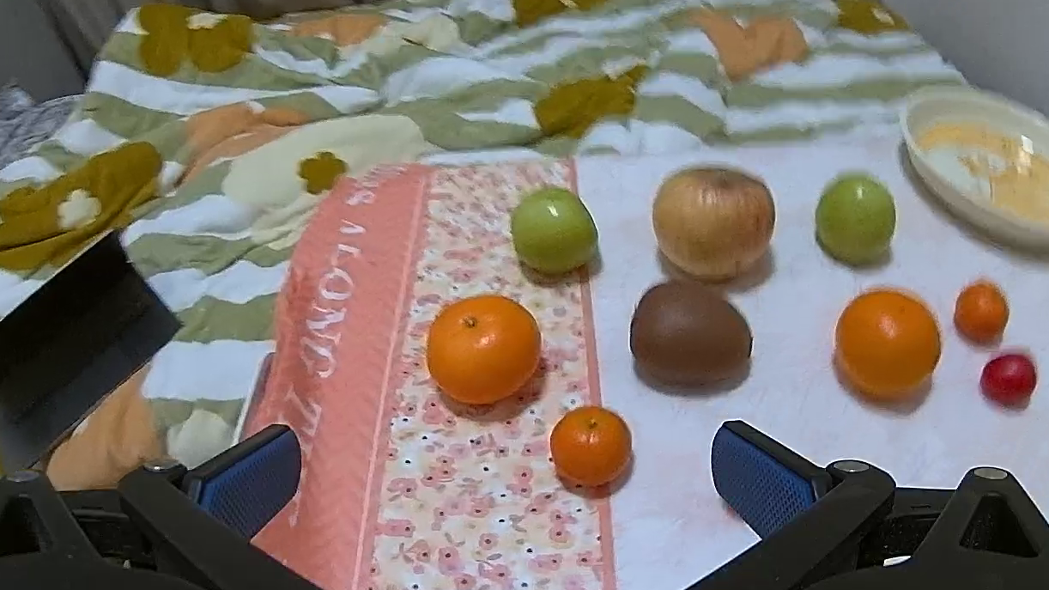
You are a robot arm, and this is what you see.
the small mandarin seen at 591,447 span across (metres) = 0.036
